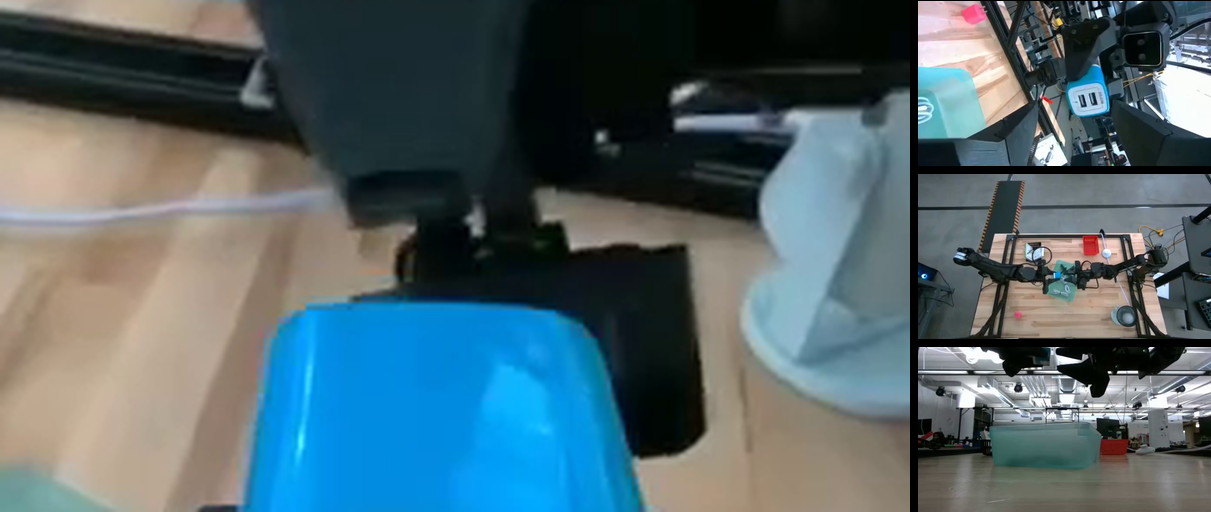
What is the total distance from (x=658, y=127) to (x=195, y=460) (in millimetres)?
269

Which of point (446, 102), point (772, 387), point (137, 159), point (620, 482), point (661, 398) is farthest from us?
point (137, 159)

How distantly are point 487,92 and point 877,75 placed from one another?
0.110 meters

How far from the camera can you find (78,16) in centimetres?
69.1

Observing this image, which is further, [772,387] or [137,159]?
[137,159]

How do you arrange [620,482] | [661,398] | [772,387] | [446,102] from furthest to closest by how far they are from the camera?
[772,387] → [661,398] → [446,102] → [620,482]

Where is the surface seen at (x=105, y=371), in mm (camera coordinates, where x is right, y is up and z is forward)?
(-145, -47, 451)

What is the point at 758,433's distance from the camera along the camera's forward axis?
48.7 centimetres

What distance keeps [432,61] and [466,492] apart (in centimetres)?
5.7

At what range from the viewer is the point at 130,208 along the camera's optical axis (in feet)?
1.809

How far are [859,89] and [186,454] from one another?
0.965ft

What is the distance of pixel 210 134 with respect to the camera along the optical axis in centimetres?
61.9

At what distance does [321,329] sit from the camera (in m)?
0.093

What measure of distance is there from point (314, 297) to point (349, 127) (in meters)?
0.401

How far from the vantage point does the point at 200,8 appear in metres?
0.723

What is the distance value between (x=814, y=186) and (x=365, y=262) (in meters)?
0.199

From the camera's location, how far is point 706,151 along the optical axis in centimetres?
63.9

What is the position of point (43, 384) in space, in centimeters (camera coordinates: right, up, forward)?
(-16.8, -5.2, 43.9)

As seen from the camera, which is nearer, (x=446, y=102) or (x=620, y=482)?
(x=620, y=482)

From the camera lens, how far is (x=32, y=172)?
56.2cm

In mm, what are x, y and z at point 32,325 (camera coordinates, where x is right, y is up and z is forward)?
(-182, -30, 467)

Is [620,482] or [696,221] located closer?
[620,482]

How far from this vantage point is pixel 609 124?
207 mm
